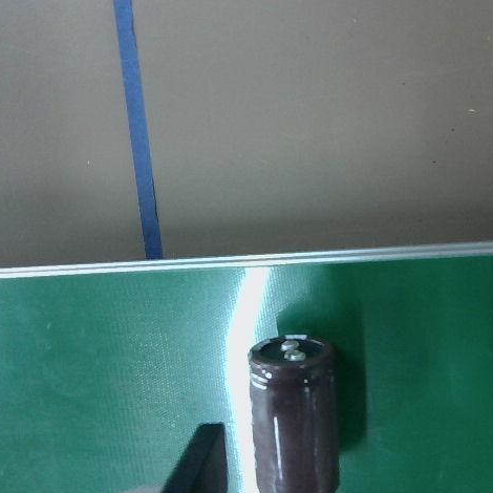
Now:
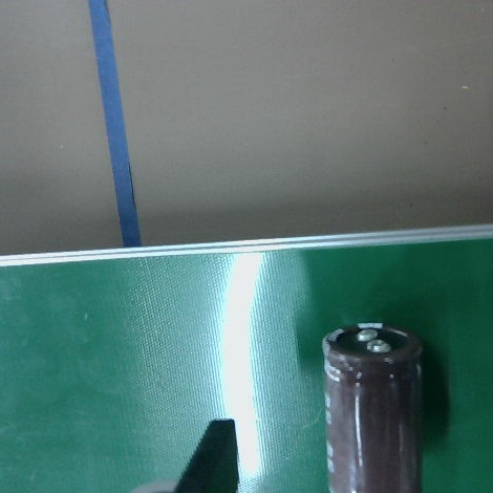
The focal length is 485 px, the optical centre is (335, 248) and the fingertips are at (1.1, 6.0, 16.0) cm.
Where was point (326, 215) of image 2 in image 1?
[337, 230]
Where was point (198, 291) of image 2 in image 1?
[197, 302]
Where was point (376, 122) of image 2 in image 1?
[387, 142]
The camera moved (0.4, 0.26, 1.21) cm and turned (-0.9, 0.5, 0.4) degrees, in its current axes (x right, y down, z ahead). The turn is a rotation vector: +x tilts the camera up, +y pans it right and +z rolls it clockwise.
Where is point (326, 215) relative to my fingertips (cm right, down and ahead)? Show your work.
Same point in image 1: (337, 230)
Lens distortion: small
With the camera's turn undone = (337, 230) rotated by (0.9, -0.5, -0.4) degrees = (333, 222)
Shift in x = 333 - 326 = 7 px, too small to triangulate
Estimated depth ~ 23.1 cm
Right of the camera = (x - centre x) * depth / focal length = (326 - 335) * 23.1 / 485 = -0.4 cm
Down from the camera = (y - centre y) * depth / focal length = (215 - 248) * 23.1 / 485 = -1.6 cm
From the fingertips = (right, down, depth) - fingertips = (-0.4, -1.6, 23.1) - (1.1, 6.0, 16.0) = (-1.5, -7.6, 7.1) cm
Between the fingers? no
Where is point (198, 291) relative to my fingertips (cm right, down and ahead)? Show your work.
Same point in image 1: (197, 302)
Lens distortion: small
With the camera's turn undone = (197, 302) rotated by (0.9, -0.5, -0.4) degrees = (193, 295)
Shift in x = 193 - 198 = -5 px, too small to triangulate
Estimated depth ~ 18.1 cm
Right of the camera = (x - centre x) * depth / focal length = (198 - 335) * 18.1 / 485 = -5.1 cm
Down from the camera = (y - centre y) * depth / focal length = (291 - 248) * 18.1 / 485 = 1.6 cm
From the fingertips = (right, down, depth) - fingertips = (-5.1, 1.6, 18.1) - (1.1, 6.0, 16.0) = (-6.2, -4.4, 2.1) cm
Between the fingers? no
